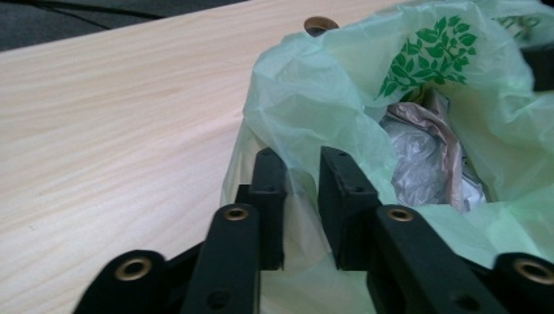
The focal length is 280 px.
The spot at column 337, row 245: less than 4 centimetres from camera?
Answer:
no
what is the distance from camera to the spot at column 131, row 37 minus the distance to the spot at column 24, row 81
I need it in cm. No need to be exact. Just the number.
Answer:
5
Quick one: depth of the spot at column 45, row 104? I need it in cm. No need to be exact. Just the number.
Answer:
27
What's the straight distance from the spot at column 131, row 37 over to the spot at column 299, row 157? I need it in cm. No need to be exact. Just the number.
Answer:
31
